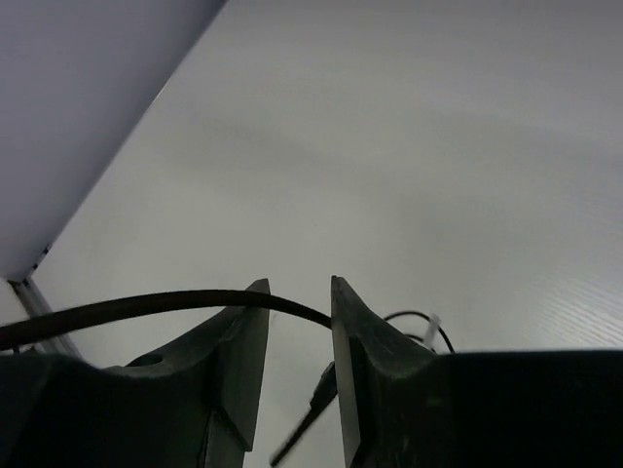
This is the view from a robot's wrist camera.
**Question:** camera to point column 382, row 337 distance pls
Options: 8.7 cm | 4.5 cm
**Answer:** 8.7 cm

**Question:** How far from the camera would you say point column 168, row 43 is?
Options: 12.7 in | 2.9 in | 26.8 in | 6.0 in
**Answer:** 26.8 in

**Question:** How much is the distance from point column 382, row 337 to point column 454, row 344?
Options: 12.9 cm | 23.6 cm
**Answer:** 23.6 cm

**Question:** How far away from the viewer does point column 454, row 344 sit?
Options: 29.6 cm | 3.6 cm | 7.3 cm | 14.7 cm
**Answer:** 29.6 cm

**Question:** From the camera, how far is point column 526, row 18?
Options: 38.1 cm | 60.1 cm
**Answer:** 38.1 cm

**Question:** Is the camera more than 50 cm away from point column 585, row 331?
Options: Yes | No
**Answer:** No

